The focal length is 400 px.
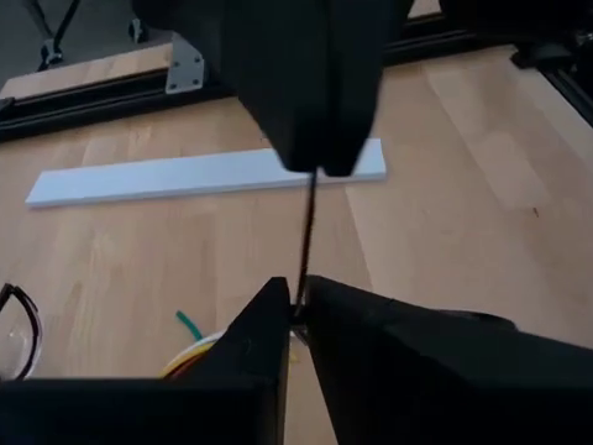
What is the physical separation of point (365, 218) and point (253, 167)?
0.430ft

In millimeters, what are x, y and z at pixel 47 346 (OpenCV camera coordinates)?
(-214, 107, 325)

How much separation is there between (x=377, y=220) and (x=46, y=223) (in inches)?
13.81

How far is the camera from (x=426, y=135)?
436 millimetres

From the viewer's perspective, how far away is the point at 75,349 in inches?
12.63

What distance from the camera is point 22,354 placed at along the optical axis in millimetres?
319

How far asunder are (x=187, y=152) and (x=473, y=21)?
383mm

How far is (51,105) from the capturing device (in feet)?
1.765

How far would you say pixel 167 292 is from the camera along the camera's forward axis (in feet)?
1.136

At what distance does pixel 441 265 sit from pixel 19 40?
3.464 metres

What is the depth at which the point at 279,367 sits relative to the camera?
0.062 meters

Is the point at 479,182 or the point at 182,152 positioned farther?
the point at 182,152

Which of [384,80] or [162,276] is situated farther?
[384,80]

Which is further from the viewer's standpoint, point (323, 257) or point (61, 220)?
point (61, 220)

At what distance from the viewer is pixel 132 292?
35.0 centimetres

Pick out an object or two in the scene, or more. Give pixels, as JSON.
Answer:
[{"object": "thin black ziptie", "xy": [307, 235]}]

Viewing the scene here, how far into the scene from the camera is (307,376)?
0.955 ft

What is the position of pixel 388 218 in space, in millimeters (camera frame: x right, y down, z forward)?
(83, -4, 372)
